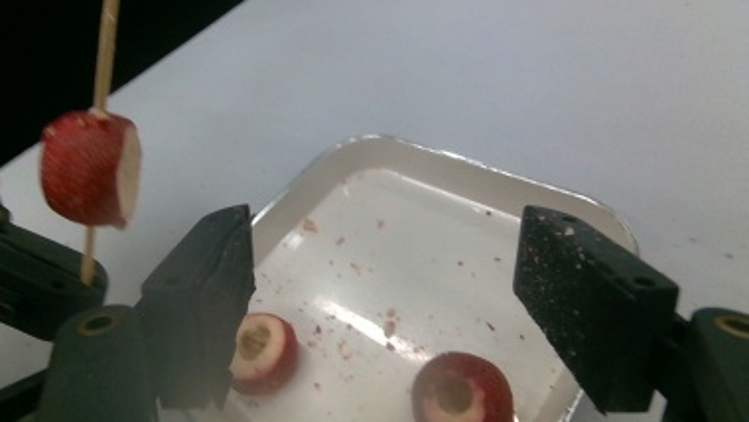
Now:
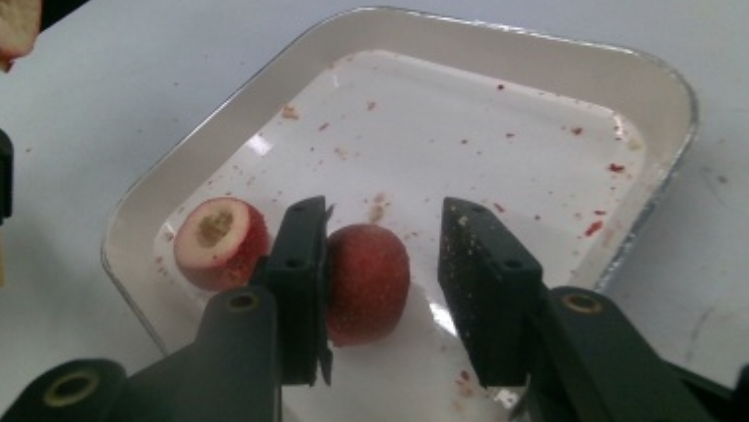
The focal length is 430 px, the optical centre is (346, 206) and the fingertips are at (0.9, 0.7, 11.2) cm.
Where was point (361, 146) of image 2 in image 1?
[374, 263]
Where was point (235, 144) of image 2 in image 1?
[262, 253]
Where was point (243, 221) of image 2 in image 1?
[279, 338]
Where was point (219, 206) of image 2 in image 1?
[257, 321]
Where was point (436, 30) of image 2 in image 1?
[433, 161]
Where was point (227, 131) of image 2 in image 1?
[256, 243]
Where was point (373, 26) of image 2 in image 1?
[379, 151]
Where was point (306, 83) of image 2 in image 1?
[323, 197]
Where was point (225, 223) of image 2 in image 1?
[262, 336]
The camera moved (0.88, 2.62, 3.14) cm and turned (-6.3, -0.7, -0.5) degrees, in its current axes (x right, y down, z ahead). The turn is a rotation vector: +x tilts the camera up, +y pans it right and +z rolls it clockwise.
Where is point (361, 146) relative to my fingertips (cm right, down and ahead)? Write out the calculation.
Match in image 1: (374, 263)
Lens distortion: small
Without the rotation = (374, 263) rotated by (6.3, 0.7, 0.5) degrees = (379, 216)
Disparity in y = 216 - 146 = 70 px
Pixels from centre = 216 - 206 = 10 px
Depth = (focal length · move down - pixels from centre · move ahead) / disparity = (430 · 2.62 - 10 · 3.14) / 70 = (1126.6 - 31.4) / 70 = 1095.2 / 70 = 15.6 cm
Right of the camera = (x - centre x) · depth / focal length = (361 - 346) · 15.6 / 430 = 0.5 cm
Down from the camera = (y - centre y) · depth / focal length = (146 - 206) · 15.6 / 430 = -2.2 cm
From the fingertips = (right, down, depth) - fingertips = (0.5, -2.2, 15.6) - (0.9, 0.7, 11.2) = (-0.4, -2.9, 4.4) cm
Between the fingers? no
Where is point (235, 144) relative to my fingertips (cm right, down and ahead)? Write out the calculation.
Match in image 1: (262, 253)
Lens distortion: small
Without the rotation = (262, 253) rotated by (6.3, 0.7, 0.5) degrees = (268, 205)
Disparity in y = 205 - 144 = 61 px
Pixels from centre = 205 - 206 = -1 px
Depth = (focal length · move down - pixels from centre · move ahead) / disparity = (430 · 2.62 - (-1) · 3.14) / 61 = (1126.6 - (-3.14)) / 61 = 1129.74 / 61 = 18.5 cm
Right of the camera = (x - centre x) · depth / focal length = (235 - 346) · 18.5 / 430 = -4.8 cm
Down from the camera = (y - centre y) · depth / focal length = (144 - 206) · 18.5 / 430 = -2.7 cm
From the fingertips = (right, down, depth) - fingertips = (-4.8, -2.7, 18.5) - (0.9, 0.7, 11.2) = (-5.7, -3.4, 7.3) cm
Between the fingers? no
